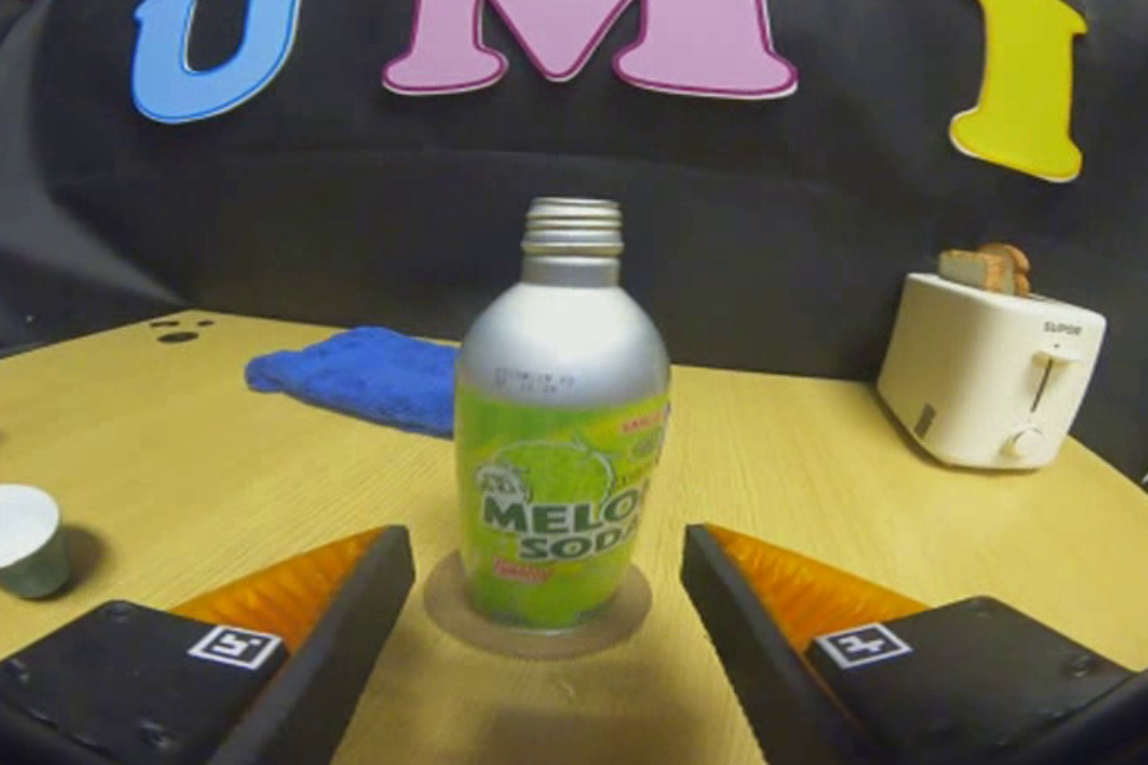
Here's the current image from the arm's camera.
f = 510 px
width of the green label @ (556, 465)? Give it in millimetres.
Something like 58 mm.
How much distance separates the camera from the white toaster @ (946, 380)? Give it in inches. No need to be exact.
11 in or so.
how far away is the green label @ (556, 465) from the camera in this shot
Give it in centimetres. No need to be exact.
Close to 14 cm.
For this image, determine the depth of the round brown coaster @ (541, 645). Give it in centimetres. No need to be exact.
Close to 17 cm.
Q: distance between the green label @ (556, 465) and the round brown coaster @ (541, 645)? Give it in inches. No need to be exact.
Around 4 in.
